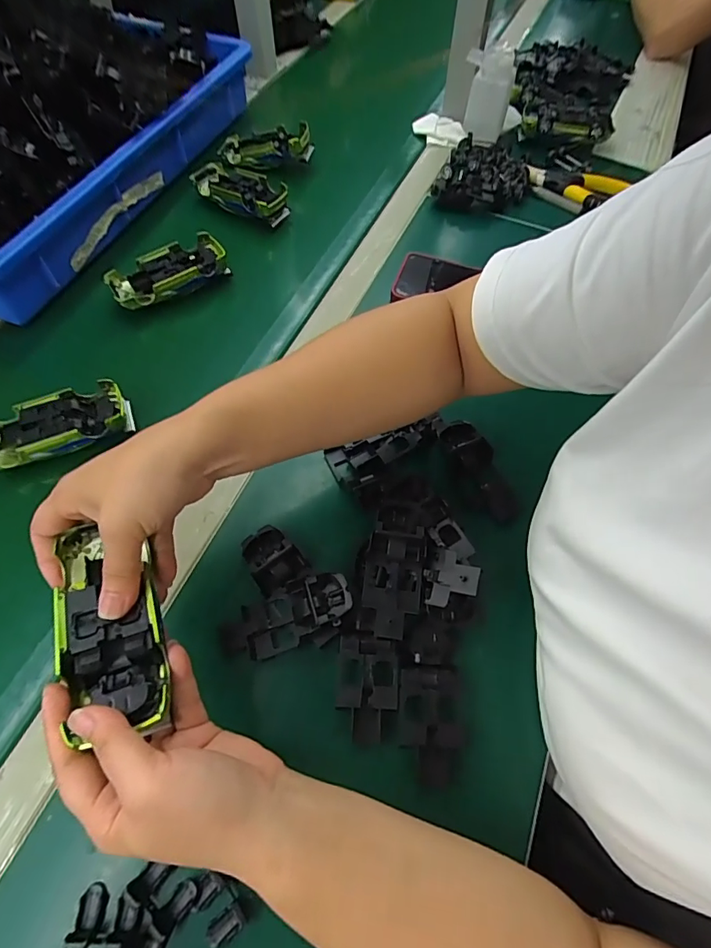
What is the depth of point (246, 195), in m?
0.59
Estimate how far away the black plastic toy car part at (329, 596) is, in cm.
35.2
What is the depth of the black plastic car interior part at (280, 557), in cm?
38.2
